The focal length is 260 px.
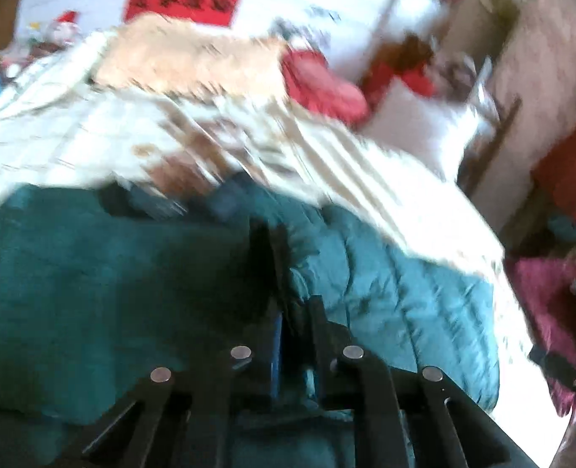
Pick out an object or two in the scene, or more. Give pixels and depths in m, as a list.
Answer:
- jacket [402,303]: 0.198 m

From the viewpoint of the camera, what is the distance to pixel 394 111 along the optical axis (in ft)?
2.68

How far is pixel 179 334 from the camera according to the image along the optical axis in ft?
0.44

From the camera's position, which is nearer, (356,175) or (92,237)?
(92,237)

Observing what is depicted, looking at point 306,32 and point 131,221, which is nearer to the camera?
point 131,221

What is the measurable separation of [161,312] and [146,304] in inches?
0.43

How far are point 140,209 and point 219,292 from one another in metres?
0.12

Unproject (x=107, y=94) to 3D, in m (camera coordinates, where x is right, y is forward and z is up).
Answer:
(-0.451, 0.460, 0.351)

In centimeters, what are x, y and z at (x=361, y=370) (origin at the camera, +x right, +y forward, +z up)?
(2.1, 6.6, -3.9)

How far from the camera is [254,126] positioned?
0.48 metres

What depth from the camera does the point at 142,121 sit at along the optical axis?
38.4 cm

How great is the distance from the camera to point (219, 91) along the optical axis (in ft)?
2.29

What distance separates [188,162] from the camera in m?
0.34

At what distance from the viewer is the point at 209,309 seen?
15.1 centimetres

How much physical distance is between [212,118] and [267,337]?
18.77 inches

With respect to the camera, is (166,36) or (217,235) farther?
(166,36)

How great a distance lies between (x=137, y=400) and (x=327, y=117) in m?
0.89

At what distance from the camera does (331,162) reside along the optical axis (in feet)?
1.50
